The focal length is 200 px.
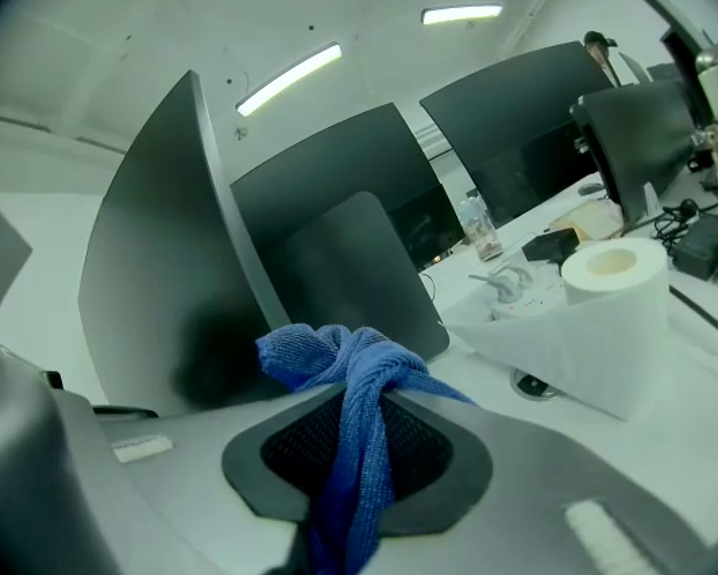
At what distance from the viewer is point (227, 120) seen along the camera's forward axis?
195.6cm

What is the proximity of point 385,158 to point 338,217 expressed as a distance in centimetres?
26.5

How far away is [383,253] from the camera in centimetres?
24.9

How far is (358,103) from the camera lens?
2.523 metres

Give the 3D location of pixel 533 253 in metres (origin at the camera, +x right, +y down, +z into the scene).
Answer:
(0.309, -0.061, 0.289)

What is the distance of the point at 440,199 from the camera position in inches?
16.72

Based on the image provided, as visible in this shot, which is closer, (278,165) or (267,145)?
(278,165)

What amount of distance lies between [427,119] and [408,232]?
323.0 cm

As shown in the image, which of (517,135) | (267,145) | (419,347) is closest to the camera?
(419,347)

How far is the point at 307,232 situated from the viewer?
0.844 feet

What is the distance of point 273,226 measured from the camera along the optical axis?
1.349 feet

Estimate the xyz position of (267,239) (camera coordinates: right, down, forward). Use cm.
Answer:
(-19.7, -10.3, 41.5)

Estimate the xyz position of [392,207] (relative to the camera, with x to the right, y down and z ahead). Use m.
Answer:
(0.071, -0.174, 0.419)

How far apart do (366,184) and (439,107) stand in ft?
0.978

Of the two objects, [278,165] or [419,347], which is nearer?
[419,347]

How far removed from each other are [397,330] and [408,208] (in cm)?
28.4

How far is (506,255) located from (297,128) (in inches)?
140.00

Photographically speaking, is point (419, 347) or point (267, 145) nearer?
point (419, 347)

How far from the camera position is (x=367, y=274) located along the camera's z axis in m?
0.257

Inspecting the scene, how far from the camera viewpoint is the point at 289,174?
397 mm

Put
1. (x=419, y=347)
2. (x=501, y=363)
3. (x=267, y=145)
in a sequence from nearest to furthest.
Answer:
(x=501, y=363) → (x=419, y=347) → (x=267, y=145)

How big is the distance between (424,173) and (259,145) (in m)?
3.407

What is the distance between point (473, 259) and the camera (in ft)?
2.086
